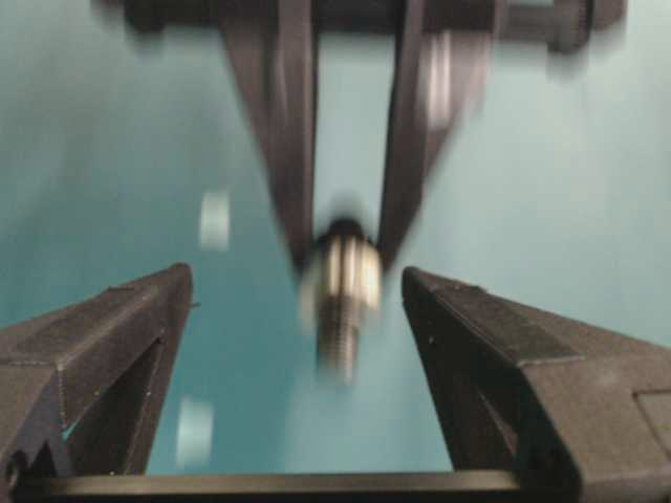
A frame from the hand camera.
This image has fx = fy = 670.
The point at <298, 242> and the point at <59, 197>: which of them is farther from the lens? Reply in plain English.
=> the point at <59, 197>
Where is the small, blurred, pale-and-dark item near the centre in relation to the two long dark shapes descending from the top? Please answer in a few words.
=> At their lower ends
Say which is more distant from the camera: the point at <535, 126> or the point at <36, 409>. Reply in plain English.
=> It's the point at <535, 126>.
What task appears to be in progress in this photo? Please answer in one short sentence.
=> A small item appears to be being grasped or handled, although the blur makes the exact task unclear.
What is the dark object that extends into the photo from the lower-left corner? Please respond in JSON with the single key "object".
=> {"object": "gripper finger"}
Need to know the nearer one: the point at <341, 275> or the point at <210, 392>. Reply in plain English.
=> The point at <341, 275> is closer to the camera.
